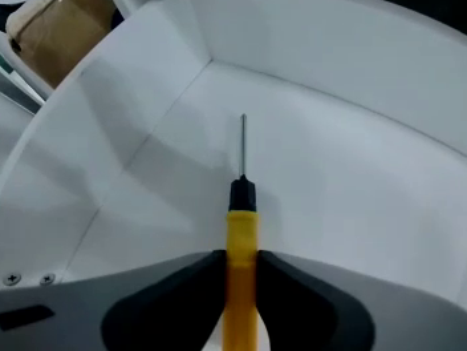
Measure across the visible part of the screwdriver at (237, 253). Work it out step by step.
Real size ≈ 1.7 cm
Endpoints: (225, 253), (257, 253)
Size in pixels = 257 - 225 = 32 px
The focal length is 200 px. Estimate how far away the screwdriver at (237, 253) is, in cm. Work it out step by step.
Depth = focal length · real size / size in pixels = 200 · 1.7 / 32 = 10.6 cm
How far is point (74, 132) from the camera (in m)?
0.108
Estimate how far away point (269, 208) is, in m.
0.131
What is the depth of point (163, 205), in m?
0.140
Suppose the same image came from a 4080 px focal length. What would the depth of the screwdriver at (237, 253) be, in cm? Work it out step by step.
Depth = focal length · real size / size in pixels = 4080 · 1.7 / 32 = 216.8 cm
